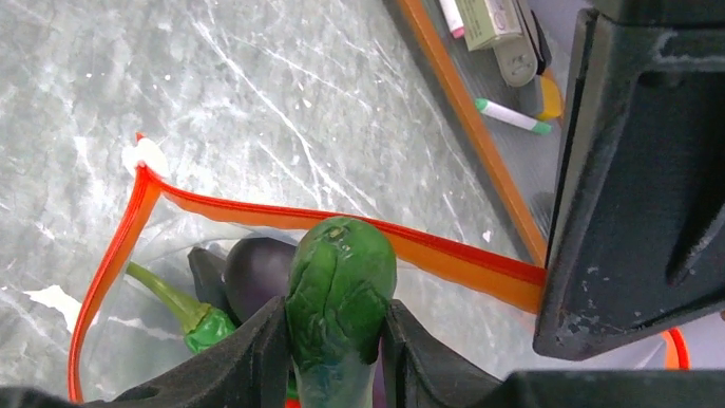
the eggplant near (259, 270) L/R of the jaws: Left.
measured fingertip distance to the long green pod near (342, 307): 29 millimeters.
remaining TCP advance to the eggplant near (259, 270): 48 millimeters.
